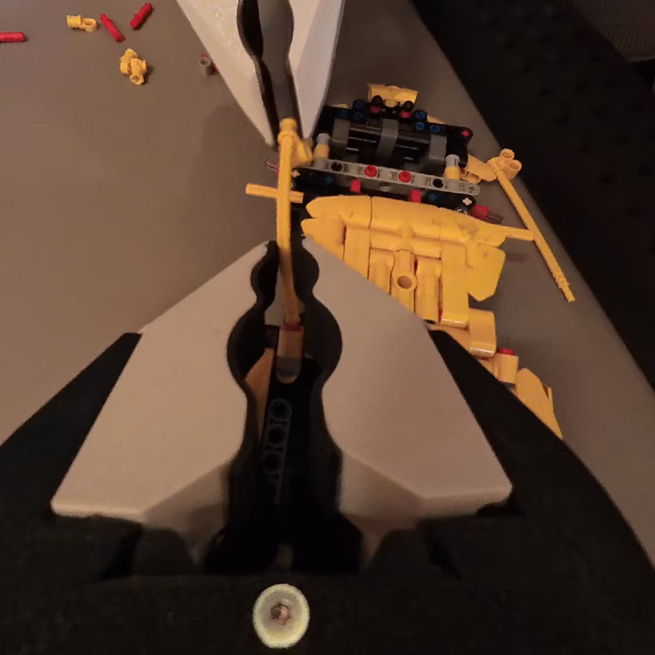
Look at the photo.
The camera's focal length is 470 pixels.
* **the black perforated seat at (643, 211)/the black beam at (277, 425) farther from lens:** black perforated seat
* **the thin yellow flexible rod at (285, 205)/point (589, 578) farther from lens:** thin yellow flexible rod at (285, 205)
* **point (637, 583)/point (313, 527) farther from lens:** point (313, 527)
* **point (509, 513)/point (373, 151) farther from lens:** point (373, 151)
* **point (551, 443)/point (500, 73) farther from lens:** point (500, 73)
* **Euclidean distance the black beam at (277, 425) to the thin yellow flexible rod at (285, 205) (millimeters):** 68
